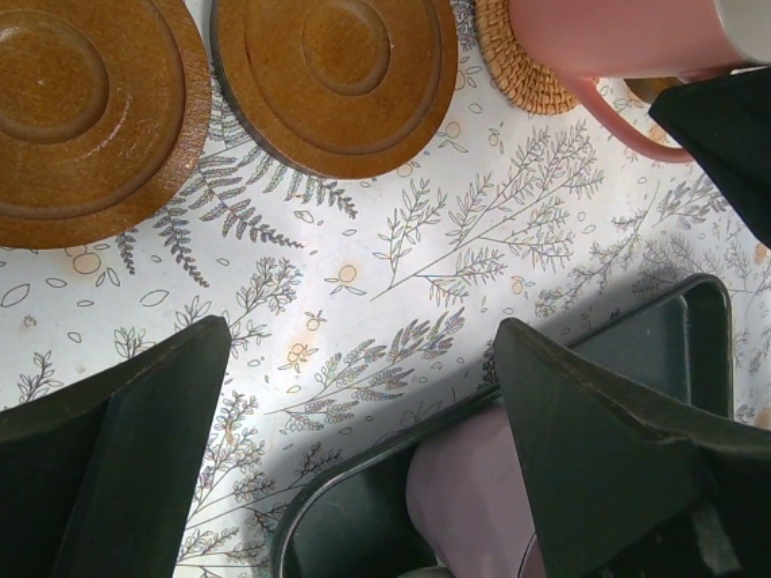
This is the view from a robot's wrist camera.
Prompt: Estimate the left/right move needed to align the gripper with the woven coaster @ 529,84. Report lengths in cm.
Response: 8.4 to the right

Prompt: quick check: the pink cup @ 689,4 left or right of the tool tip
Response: right

